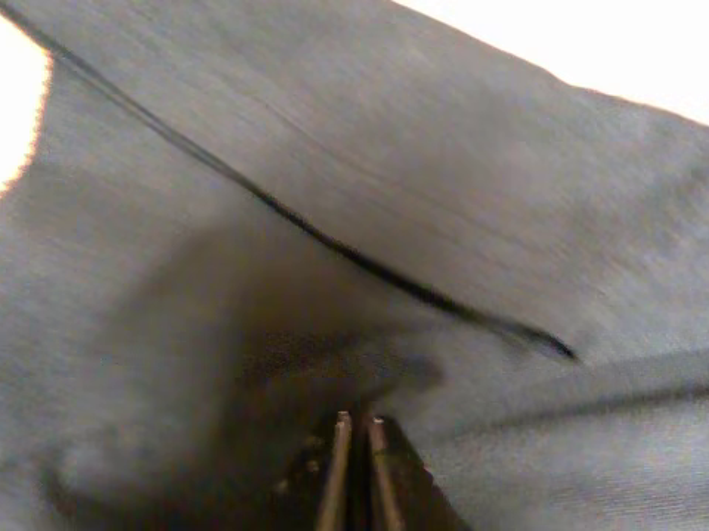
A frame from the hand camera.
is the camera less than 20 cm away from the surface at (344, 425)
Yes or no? Yes
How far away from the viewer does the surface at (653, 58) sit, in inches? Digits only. 4.7
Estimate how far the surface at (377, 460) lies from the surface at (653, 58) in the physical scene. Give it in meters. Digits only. 0.121
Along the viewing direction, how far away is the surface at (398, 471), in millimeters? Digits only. 68
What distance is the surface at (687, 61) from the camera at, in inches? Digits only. 4.7
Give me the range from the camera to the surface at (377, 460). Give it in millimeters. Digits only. 70
